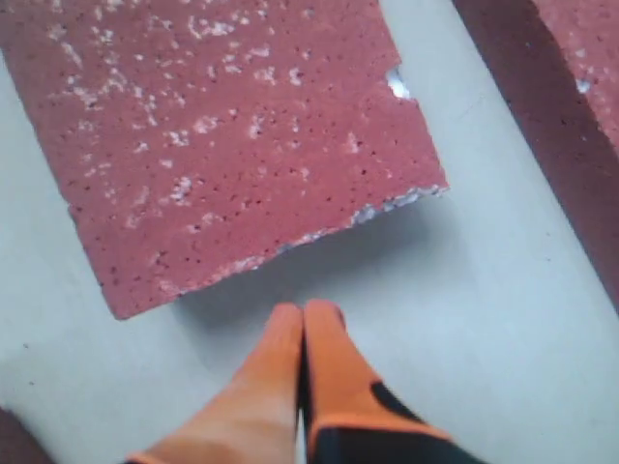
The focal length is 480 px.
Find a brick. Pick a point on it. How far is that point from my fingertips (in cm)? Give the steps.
Where the fingertips would meet: pixel (306, 338), depth ≈ 12.0 cm
Brick: pixel (223, 135), depth ≈ 15.4 cm
Ahead = object depth − fingertip depth = 15.4 − 12.0 = 3.4 cm
Right of the fingertips ≈ -2.7 cm
Down from the fingertips ≈ -5.6 cm
Total distance = √(ahead² + right² + down²) = √(3.4² + (-2.7)² + (-5.6)²) = 7.1 cm
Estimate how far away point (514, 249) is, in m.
0.20
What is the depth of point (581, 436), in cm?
20.3
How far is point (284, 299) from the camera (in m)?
0.20
